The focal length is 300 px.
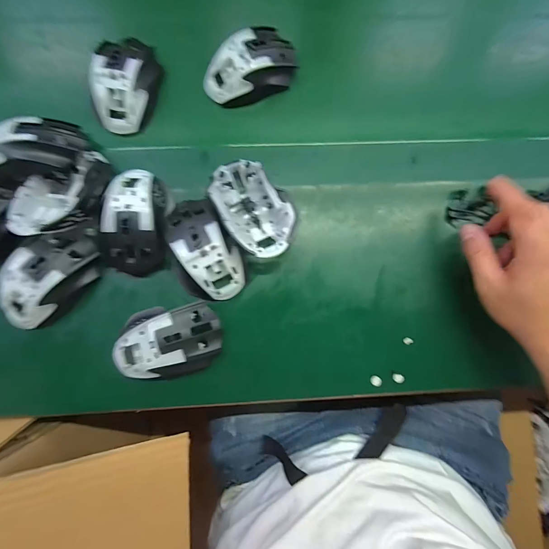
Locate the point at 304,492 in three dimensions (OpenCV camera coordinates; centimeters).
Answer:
(3.1, 23.0, 31.3)

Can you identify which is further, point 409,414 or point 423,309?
point 409,414

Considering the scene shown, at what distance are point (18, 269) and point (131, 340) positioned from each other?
5.23 inches

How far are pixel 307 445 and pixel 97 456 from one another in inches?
9.42

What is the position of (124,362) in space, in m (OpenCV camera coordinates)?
(-0.162, 0.095, 0.320)

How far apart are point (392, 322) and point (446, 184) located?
0.592ft

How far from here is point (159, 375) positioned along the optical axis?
0.310 meters

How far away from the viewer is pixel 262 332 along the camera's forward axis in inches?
13.61

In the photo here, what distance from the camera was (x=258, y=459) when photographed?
1.344ft

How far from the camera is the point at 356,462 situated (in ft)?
1.084

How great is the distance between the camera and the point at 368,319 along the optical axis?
1.132 feet

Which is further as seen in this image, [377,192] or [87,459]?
[377,192]

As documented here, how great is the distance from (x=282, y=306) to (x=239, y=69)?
280 millimetres

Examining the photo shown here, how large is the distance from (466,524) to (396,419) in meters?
0.116

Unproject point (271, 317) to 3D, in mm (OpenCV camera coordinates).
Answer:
(-4, 51, 347)

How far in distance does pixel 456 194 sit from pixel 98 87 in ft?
1.436

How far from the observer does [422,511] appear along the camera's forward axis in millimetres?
283

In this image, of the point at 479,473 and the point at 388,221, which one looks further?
the point at 479,473

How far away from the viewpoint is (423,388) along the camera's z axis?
1.113 feet

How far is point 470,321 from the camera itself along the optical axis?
1.146ft

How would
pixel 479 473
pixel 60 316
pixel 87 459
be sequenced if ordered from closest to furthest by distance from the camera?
pixel 87 459 < pixel 60 316 < pixel 479 473

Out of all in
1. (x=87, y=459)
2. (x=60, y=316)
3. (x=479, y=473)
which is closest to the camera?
(x=87, y=459)

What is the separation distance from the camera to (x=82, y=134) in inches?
13.14
